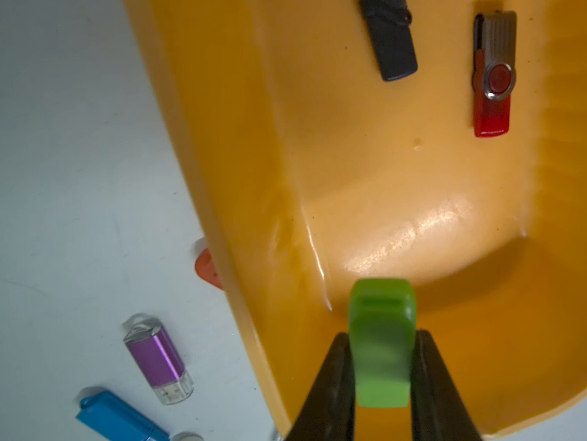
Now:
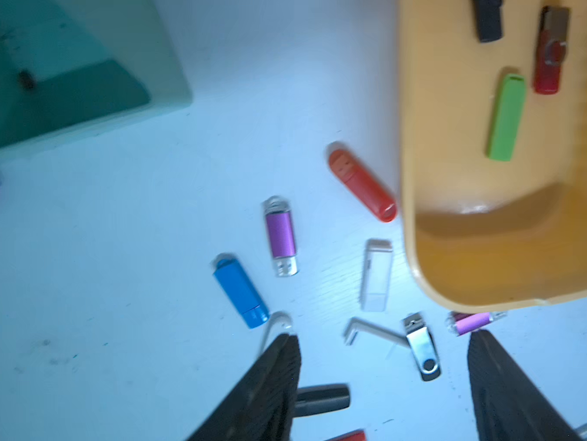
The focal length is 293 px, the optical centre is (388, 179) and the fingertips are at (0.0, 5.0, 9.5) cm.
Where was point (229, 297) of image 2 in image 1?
[105, 437]
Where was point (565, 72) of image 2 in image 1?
[516, 104]
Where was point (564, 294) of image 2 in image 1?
[522, 420]
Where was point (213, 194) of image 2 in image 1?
[49, 326]
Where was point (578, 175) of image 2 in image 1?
[545, 230]
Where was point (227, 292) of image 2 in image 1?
[103, 434]
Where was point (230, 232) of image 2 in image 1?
[89, 362]
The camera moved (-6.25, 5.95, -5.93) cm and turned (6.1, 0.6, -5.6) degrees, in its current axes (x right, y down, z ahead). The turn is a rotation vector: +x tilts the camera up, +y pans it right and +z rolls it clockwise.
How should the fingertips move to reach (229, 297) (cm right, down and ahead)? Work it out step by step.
Same point in image 1: (105, 437)
Lens distortion: small
Corrected for the turn = (105, 437) rotated by (-6.1, -0.6, 5.6) degrees = (40, 468)
Shift in x = 40 - 229 = -189 px
Pixels from centre = 40 - 388 = -348 px
Depth = (focal length × move right - pixels from centre × move ahead) / shift = (293 × (-6.25) - (-348) × (-5.93)) / (-189) = (-1831.25 - 2063.64) / (-189) = -3894.89 / (-189) = 20.6 cm
Right of the camera ≈ -11.2 cm
Down from the camera ≈ 7.7 cm
Offset = (right, down, depth) - fingertips = (-11.2, 7.7, 20.6) - (0.0, 5.0, 9.5) = (-11.2, 2.7, 11.1) cm
Between the fingers? no
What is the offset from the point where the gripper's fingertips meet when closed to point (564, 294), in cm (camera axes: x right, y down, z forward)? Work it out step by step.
Same point in image 1: (522, 420)
Lens distortion: small
Corrected for the turn = (522, 420) rotated by (-6.1, -0.6, 5.6) degrees = (504, 490)
Shift in y = 490 - 294 = 196 px
Pixels from centre = 490 - 179 = 311 px
Depth = (focal length × move down - pixels from centre × move ahead) / shift = (293 × 5.95 - 311 × (-5.93)) / 196 = (1743.35 - (-1844.23)) / 196 = 3587.58 / 196 = 18.3 cm
Right of the camera ≈ 11.0 cm
Down from the camera ≈ 6.7 cm
Offset = (right, down, depth) - fingertips = (11.0, 6.7, 18.3) - (0.0, 5.0, 9.5) = (11.0, 1.7, 8.8) cm
Between the fingers? no
